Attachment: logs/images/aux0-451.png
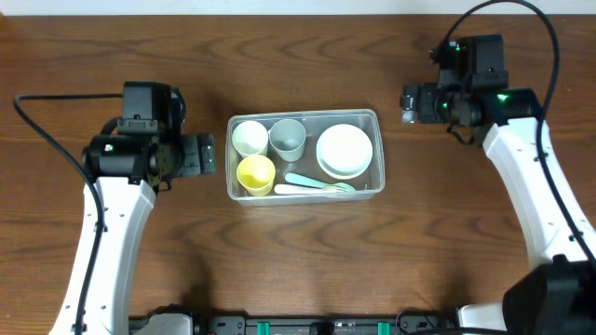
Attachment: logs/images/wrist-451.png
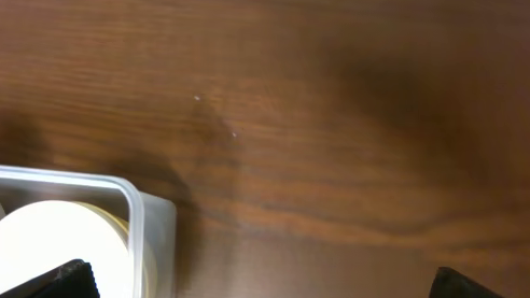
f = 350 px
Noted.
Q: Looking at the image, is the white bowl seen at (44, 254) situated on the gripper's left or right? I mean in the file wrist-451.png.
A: left
